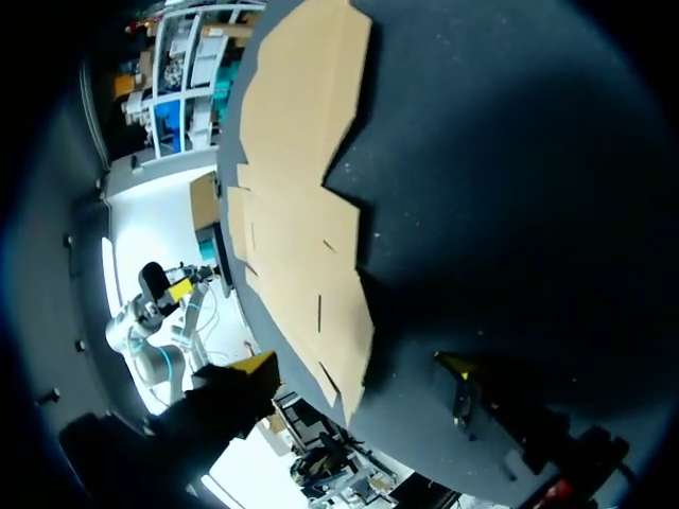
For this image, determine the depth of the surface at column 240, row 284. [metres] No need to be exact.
0.58 m
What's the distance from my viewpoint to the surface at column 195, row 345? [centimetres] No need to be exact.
127 cm
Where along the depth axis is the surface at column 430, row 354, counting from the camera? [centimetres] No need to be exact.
10 cm
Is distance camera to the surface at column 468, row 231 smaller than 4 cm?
no
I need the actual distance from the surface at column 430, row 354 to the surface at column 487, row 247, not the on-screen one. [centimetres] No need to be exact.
6 cm
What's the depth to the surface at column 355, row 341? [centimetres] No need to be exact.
15 cm
